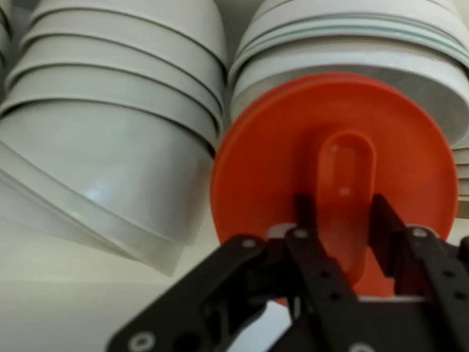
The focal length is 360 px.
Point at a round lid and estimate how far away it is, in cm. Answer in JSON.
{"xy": [334, 140], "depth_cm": 15.4}
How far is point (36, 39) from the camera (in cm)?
22.2
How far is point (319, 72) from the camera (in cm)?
20.9
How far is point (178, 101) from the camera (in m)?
0.223
